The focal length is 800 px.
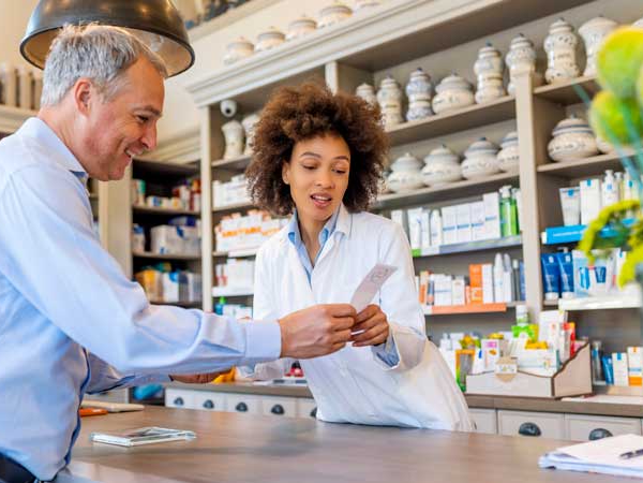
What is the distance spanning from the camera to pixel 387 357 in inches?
80.7

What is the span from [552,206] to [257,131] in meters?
1.76

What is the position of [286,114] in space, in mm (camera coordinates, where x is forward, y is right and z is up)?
(2615, -114, 413)

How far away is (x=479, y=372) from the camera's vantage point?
11.6 ft

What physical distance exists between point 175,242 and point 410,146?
2.19m

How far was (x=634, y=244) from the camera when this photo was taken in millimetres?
879

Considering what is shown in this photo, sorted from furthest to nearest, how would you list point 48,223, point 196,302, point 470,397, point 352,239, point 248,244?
point 196,302 > point 248,244 > point 470,397 > point 352,239 > point 48,223

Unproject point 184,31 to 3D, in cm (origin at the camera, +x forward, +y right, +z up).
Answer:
(264, -45, 69)

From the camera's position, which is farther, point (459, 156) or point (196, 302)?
point (196, 302)

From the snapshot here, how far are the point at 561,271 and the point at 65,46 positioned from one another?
109 inches

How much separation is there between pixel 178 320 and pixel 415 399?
37.3 inches

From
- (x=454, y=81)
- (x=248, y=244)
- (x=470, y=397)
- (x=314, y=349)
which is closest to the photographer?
(x=314, y=349)

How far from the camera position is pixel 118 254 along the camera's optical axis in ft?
19.1

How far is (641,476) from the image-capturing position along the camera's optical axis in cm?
126

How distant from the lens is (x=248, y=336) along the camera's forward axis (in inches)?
55.0

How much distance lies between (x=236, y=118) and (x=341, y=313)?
4.20 m

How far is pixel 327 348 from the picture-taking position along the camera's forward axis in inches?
60.0

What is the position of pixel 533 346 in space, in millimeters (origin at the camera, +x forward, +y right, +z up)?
(3422, 885, -438)

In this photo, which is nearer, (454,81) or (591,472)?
(591,472)

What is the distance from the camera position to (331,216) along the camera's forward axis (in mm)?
2399

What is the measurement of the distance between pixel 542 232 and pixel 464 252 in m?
0.68

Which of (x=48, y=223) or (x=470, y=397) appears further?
(x=470, y=397)

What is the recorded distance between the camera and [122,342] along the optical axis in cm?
126
